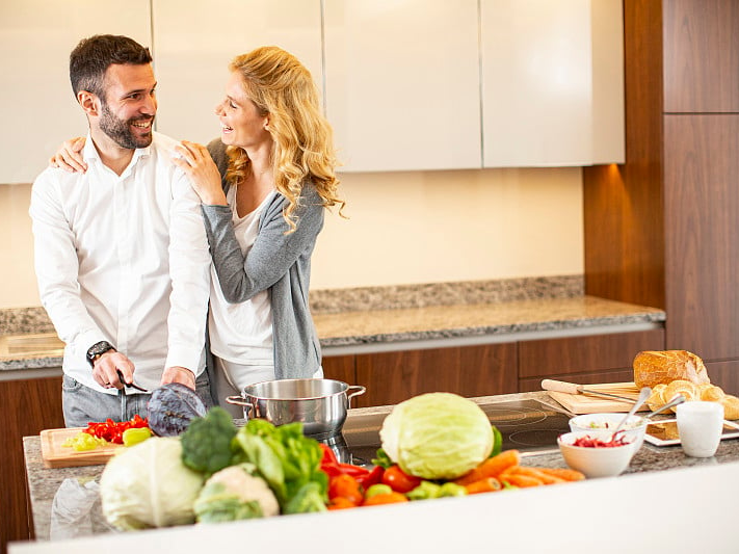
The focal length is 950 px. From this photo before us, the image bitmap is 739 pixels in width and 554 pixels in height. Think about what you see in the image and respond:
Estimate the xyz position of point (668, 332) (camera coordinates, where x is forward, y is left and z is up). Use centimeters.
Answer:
(376, -119, -22)

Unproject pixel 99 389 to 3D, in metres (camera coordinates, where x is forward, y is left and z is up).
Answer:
(2.51, 0.72, -0.30)

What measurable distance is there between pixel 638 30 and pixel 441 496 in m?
2.94

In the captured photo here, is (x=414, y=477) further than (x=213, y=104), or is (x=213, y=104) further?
(x=213, y=104)

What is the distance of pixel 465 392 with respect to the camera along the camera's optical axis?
11.5 ft

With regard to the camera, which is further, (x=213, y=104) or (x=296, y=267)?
(x=213, y=104)

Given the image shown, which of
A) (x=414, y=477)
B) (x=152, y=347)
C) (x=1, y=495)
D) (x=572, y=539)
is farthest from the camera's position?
(x=1, y=495)

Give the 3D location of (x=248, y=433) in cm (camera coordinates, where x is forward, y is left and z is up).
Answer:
(131, 17, -22)

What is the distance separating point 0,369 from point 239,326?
3.17 ft

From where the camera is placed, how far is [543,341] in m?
3.58

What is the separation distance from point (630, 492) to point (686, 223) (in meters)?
2.74

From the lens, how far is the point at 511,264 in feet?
14.0

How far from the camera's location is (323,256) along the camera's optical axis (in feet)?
13.1

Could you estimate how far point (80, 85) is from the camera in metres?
2.47

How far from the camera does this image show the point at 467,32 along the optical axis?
12.1ft

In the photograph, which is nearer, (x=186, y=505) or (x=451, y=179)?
(x=186, y=505)

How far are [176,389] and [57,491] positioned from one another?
0.29 metres

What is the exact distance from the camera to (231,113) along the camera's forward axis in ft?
8.36

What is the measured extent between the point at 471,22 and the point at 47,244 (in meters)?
1.96

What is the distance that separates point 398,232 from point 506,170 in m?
0.57

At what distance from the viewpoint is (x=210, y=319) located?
2.58 meters

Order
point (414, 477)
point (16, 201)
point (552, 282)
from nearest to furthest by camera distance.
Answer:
point (414, 477), point (16, 201), point (552, 282)

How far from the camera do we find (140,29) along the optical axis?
11.0ft
